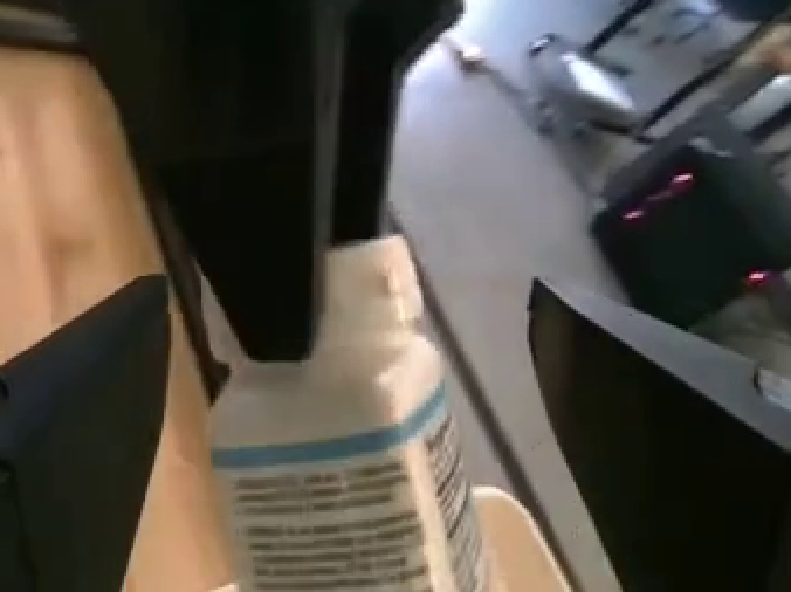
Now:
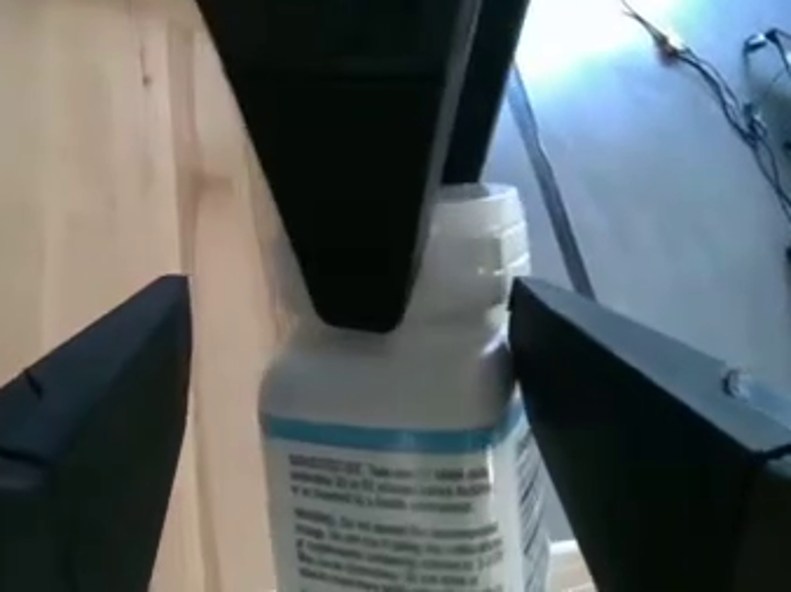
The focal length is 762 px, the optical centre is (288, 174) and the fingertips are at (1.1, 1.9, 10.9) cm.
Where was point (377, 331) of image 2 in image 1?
[294, 360]
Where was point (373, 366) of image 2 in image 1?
[297, 390]
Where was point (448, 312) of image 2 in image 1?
[353, 339]
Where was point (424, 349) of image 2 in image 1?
[337, 371]
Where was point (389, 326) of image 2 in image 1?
[303, 355]
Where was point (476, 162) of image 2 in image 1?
[370, 220]
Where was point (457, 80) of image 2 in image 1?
[328, 148]
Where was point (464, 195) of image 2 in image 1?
[357, 243]
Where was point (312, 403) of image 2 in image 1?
[251, 431]
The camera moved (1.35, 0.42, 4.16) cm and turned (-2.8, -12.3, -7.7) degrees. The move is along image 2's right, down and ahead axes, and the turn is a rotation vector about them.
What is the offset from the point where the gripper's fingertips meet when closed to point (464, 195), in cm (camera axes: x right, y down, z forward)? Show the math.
Same point in image 1: (357, 243)
Lens distortion: too large to triangulate
Depth by eye ≈ 11.0 cm
Right of the camera = (x - centre x) × depth / focal length = (464 - 288) × 11.0 / 762 = 2.5 cm
Down from the camera = (y - centre y) × depth / focal length = (195 - 174) × 11.0 / 762 = 0.3 cm
From the fingertips = (right, down, depth) - fingertips = (2.5, 0.3, 11.0) - (1.1, 1.9, 10.9) = (1.4, -1.6, 0.1) cm
Between the fingers? maybe
